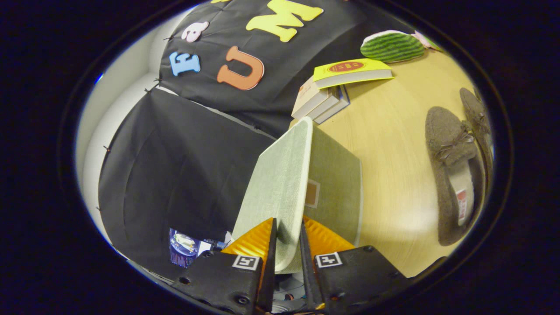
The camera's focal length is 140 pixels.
Prompt: How far away from the viewer does the spot at pixel (397, 122) sit, in mm? Format: JSON
Response: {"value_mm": 231}

Prompt: Any idea how far the wooden table at (393, 145) is from the spot at pixel (376, 157), in mm? Format: JSON
Response: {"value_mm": 54}

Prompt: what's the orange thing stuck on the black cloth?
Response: it's a big orange letter u.

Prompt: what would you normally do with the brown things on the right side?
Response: wear them on your feet

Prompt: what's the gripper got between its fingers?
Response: a pale green fabric box or panel

Prompt: Checking: how far is the spot at pixel (363, 155) from my camera right now, in mm? Format: JSON
Response: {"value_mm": 301}

Prompt: Tell which is farther away: the spot at pixel (329, 127) or the spot at pixel (376, 157). Format: JSON
Response: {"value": "spot at pixel (329, 127)"}

